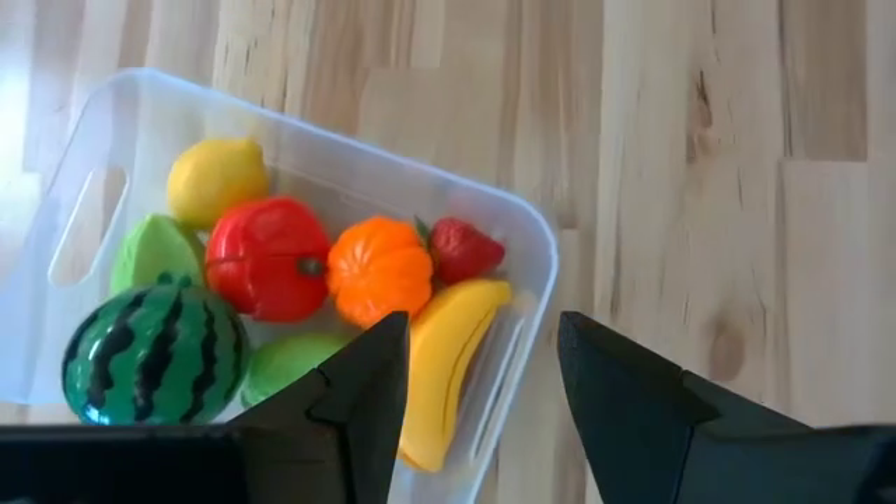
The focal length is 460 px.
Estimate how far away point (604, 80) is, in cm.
22.2
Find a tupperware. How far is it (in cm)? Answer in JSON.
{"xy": [150, 114], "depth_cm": 24.3}
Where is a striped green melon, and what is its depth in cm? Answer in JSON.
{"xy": [157, 352], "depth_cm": 15.7}
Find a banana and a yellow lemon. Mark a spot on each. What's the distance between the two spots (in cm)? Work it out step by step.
Banana: at (450, 328), depth ~ 19.8 cm
Yellow lemon: at (219, 174), depth ~ 21.4 cm
Gap in the image plane ~ 13.0 cm
Depth gap = 21.4 - 19.8 = 1.6 cm
Distance = sqrt(gap in the image plane**2 + depth gap**2) = sqrt(13.0**2 + 1.6**2) = 13.1 cm
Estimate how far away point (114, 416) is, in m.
0.153
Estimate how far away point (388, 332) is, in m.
0.092
